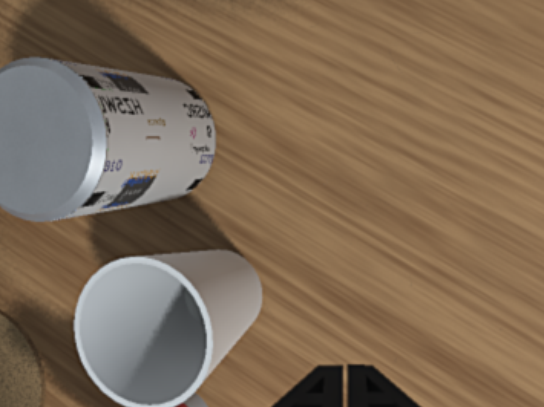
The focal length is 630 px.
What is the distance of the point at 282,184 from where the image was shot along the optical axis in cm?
37.1

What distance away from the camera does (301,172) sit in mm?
366

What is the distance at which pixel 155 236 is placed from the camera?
406mm

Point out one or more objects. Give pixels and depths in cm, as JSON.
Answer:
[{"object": "cup", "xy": [163, 323], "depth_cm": 37.7}, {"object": "can", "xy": [86, 138], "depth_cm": 28.5}]

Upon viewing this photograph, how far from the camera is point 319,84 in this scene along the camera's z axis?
356 mm

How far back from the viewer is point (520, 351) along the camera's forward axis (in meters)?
0.33

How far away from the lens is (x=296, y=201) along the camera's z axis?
369 millimetres

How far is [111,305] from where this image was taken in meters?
0.34

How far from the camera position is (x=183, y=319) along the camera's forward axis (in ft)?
1.28

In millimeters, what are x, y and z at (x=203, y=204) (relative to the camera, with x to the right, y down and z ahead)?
(-41, 0, 392)
